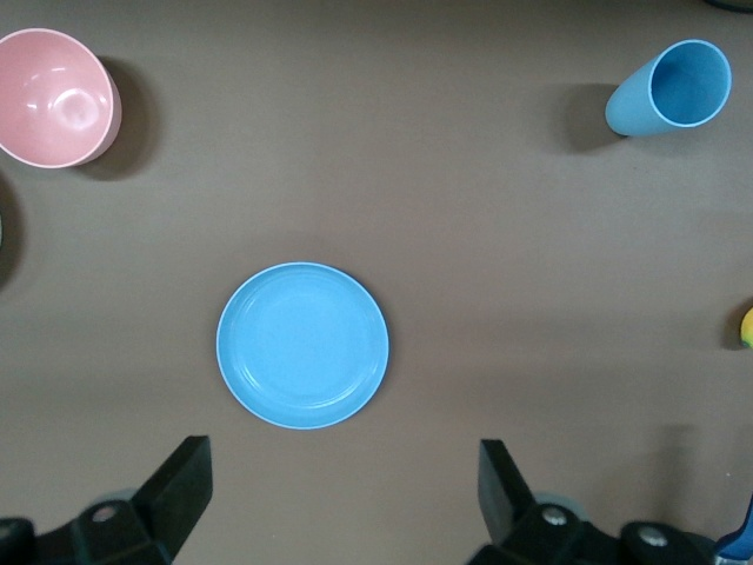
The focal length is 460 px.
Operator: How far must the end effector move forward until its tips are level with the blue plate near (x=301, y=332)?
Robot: 37.6 centimeters from the fingertips.
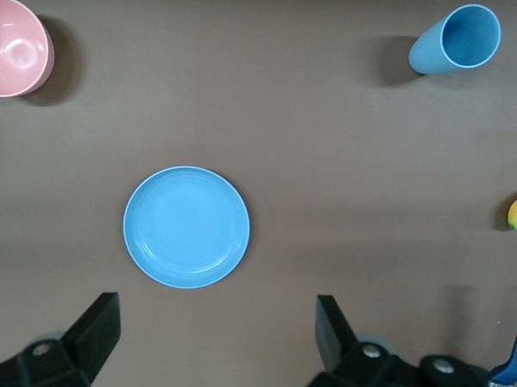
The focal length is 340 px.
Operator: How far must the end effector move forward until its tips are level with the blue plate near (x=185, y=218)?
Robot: 37.7 centimeters from the fingertips.
